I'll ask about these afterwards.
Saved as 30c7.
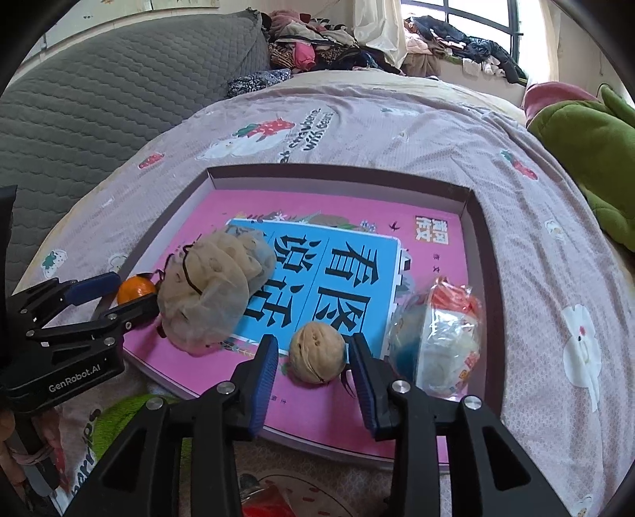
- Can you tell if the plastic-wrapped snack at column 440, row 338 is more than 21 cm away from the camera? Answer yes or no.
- No
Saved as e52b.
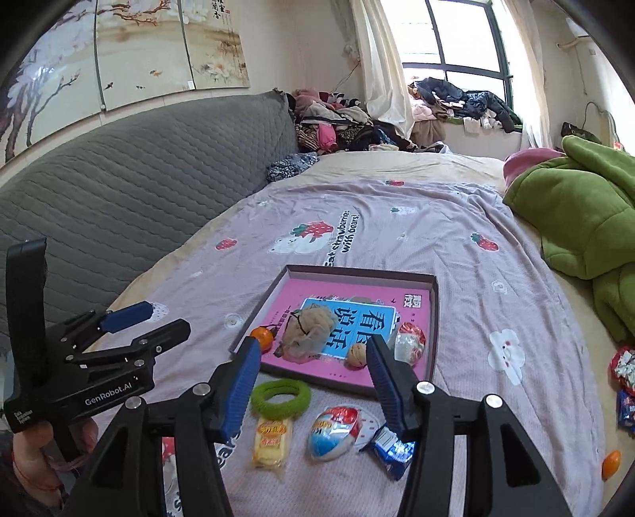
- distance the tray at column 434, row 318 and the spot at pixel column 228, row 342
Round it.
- 35 cm
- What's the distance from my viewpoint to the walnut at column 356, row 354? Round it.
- 32 cm
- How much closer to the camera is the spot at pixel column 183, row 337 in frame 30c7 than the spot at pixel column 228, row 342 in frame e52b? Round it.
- 25 cm
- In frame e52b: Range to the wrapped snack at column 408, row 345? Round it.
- 28 cm
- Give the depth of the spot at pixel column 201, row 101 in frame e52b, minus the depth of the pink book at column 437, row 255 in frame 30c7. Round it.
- 75 cm
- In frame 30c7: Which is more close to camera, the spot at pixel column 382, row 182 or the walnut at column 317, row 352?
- The walnut at column 317, row 352
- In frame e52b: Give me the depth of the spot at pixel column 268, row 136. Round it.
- 131 cm
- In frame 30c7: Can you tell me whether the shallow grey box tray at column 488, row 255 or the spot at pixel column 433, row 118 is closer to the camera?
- The shallow grey box tray at column 488, row 255
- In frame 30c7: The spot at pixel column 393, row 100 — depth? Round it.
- 44 cm
